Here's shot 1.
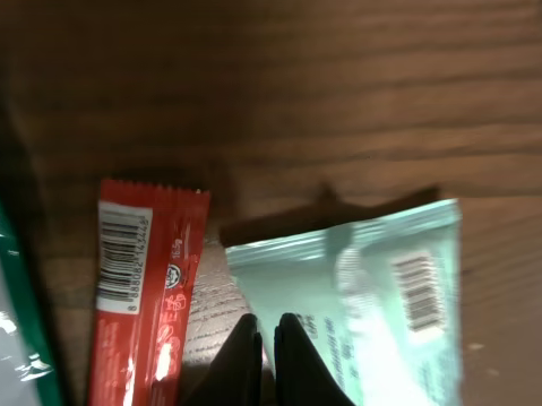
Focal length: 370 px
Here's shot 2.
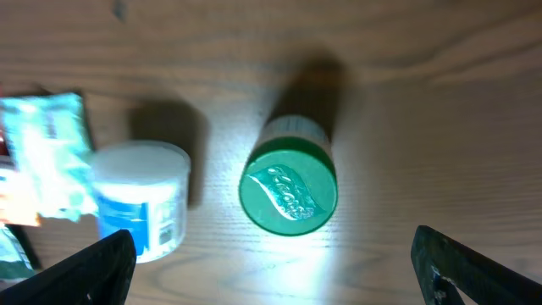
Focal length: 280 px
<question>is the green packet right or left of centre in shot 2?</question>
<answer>left</answer>
